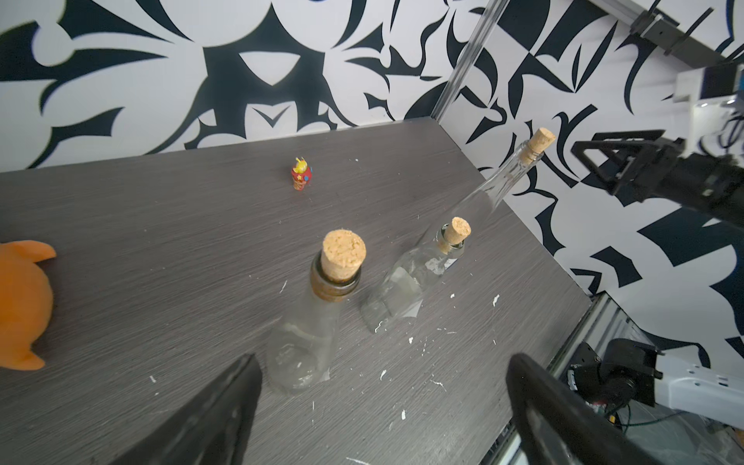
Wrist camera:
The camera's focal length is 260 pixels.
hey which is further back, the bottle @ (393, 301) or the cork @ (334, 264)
the bottle
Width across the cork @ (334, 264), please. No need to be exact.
around 0.02 m
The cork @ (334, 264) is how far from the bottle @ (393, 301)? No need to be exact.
around 0.24 m
